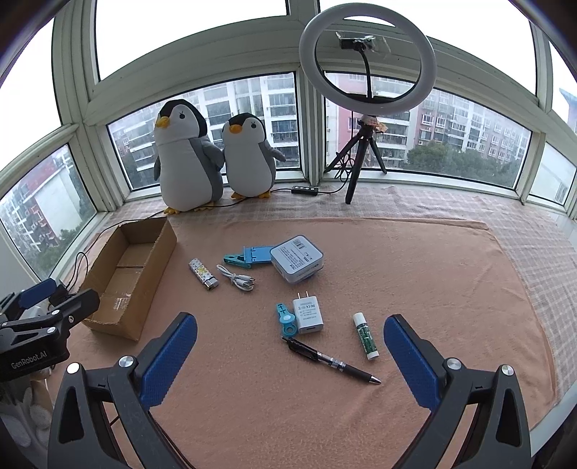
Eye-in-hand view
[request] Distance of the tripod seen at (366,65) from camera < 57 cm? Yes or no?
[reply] Yes.
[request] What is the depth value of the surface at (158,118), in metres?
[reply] 0.42 m.
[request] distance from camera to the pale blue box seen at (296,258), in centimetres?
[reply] 36 cm.
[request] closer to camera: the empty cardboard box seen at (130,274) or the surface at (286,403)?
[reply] The surface at (286,403).
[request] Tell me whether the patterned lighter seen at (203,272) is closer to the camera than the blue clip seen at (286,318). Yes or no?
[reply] No.
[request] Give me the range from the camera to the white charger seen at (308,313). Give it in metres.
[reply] 0.31 m.
